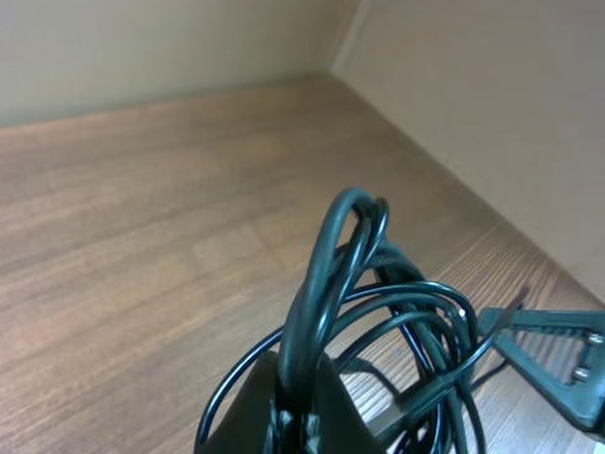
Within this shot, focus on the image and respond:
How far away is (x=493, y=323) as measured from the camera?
0.858ft

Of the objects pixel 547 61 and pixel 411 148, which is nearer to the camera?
pixel 547 61

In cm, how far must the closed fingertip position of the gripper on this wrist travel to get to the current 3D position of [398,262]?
4.9

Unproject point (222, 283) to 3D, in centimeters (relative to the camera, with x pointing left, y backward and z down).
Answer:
(9.8, -49.9, 6.9)

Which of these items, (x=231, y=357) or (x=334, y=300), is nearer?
(x=334, y=300)

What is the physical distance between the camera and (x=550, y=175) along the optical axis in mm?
725

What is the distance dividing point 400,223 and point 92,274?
1.526ft

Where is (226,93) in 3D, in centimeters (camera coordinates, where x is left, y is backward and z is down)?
(14.4, -77.0, -25.1)

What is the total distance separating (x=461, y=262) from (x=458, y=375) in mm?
582

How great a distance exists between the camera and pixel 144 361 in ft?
1.34

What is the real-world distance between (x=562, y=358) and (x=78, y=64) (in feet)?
2.13

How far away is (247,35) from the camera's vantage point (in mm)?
734

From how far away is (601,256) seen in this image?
71.0cm

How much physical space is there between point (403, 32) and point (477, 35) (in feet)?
0.50

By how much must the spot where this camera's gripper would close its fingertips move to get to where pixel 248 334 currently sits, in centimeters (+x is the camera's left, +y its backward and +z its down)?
(5.9, -37.0, 8.9)

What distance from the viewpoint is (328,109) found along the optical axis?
2.809 ft

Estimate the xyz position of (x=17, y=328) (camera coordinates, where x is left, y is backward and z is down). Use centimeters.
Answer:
(27.7, -38.9, 9.9)

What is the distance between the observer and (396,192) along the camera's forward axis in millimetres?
743

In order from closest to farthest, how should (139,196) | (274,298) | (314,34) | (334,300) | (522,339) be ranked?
(334,300)
(522,339)
(274,298)
(139,196)
(314,34)

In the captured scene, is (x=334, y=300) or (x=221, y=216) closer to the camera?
(x=334, y=300)

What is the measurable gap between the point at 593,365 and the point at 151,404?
0.36 meters

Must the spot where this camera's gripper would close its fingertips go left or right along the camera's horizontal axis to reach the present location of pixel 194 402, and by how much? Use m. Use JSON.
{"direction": "left", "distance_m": 0.104}

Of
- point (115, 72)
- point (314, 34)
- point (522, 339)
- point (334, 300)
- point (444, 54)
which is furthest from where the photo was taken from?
point (314, 34)

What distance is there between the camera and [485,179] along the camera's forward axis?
808 millimetres

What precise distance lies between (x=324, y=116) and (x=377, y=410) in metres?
0.57

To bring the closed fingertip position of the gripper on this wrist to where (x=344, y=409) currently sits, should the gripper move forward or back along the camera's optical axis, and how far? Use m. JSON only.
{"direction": "back", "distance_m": 0.029}

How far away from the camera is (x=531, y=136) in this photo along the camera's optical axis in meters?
0.73
